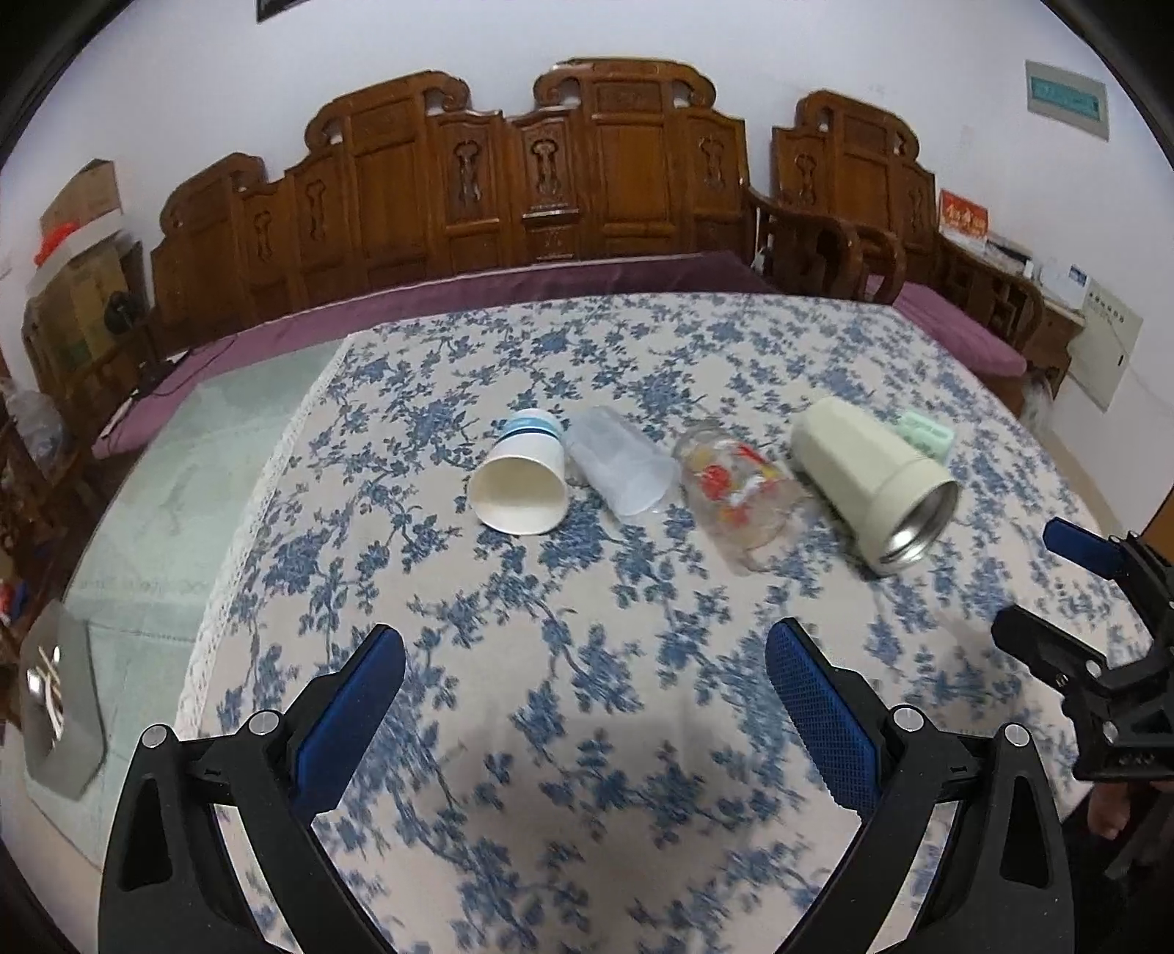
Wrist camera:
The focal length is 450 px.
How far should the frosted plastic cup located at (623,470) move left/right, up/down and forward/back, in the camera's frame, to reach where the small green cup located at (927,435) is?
right by 29.2cm, up by 3.9cm, forward by 0.4cm
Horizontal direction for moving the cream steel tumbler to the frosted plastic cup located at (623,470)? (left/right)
left
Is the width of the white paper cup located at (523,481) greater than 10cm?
no
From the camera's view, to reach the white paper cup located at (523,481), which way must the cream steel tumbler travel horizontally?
left
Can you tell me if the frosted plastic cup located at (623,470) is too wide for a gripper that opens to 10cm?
no
